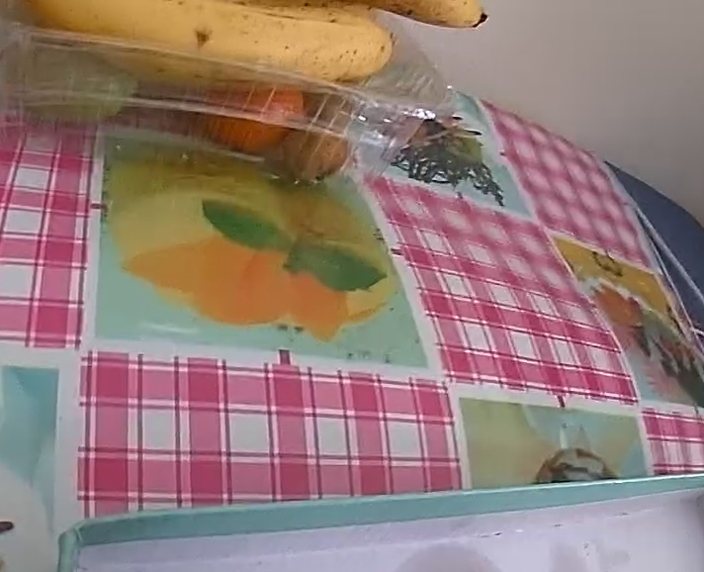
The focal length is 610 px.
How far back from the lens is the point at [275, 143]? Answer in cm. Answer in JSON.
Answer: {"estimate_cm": 24.2}
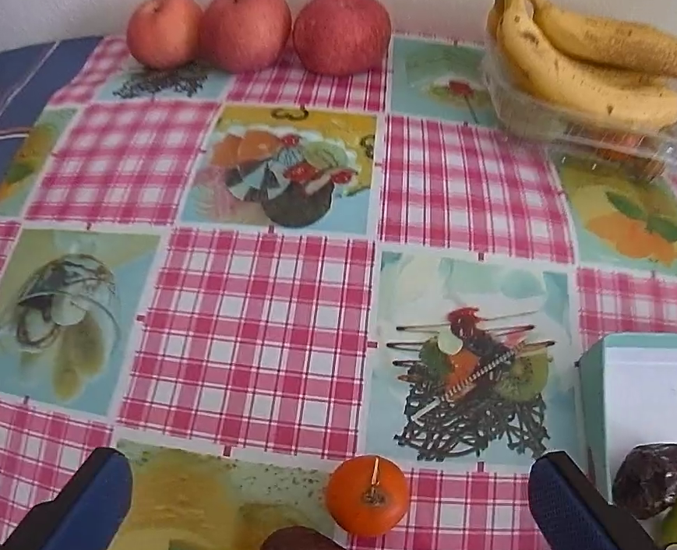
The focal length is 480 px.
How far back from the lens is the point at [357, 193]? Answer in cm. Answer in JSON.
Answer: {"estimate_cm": 28.7}
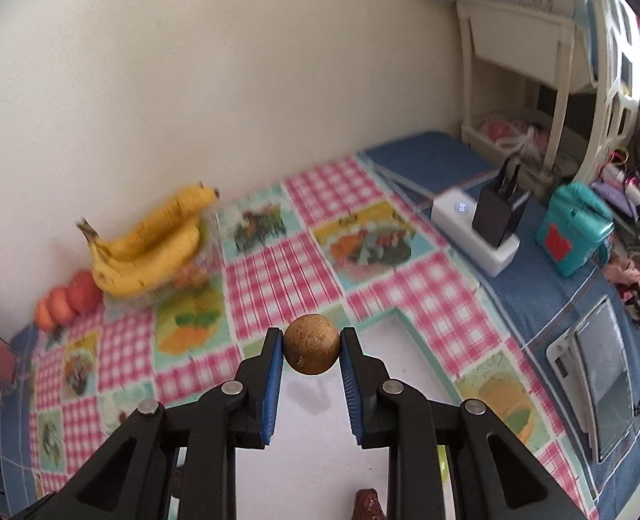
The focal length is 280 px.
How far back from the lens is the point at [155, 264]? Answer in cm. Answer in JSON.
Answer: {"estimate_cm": 28.8}
